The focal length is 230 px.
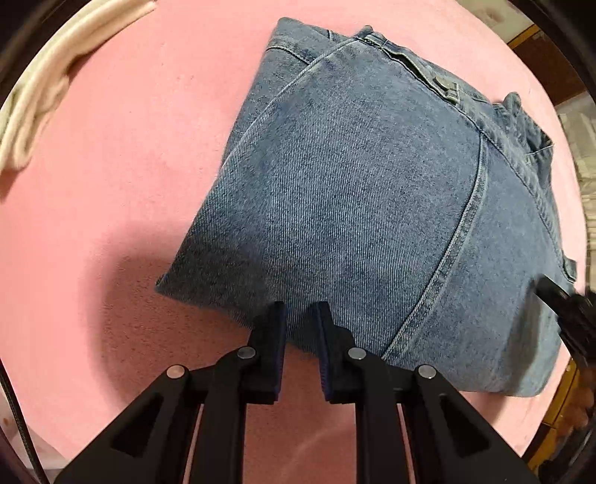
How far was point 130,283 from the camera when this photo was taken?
10.1cm

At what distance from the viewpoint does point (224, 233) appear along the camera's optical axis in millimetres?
105

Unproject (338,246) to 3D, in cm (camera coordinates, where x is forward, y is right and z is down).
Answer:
(11.4, 2.0, -0.4)

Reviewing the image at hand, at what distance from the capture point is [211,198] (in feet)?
0.337

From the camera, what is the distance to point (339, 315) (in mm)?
113

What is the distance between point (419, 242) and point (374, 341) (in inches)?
2.46

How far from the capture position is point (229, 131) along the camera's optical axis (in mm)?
114

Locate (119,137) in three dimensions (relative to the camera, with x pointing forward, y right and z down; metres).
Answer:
(0.102, -0.118, -0.078)

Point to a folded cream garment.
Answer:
(48, 93)

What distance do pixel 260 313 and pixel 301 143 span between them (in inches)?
3.58

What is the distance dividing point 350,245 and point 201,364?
101 millimetres

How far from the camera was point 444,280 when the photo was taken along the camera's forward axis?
123 mm

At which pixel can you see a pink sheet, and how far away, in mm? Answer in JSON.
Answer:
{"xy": [104, 193], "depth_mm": 100}

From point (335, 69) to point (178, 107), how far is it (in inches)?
4.31

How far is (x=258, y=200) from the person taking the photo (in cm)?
10.9

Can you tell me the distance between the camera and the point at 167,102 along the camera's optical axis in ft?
0.356
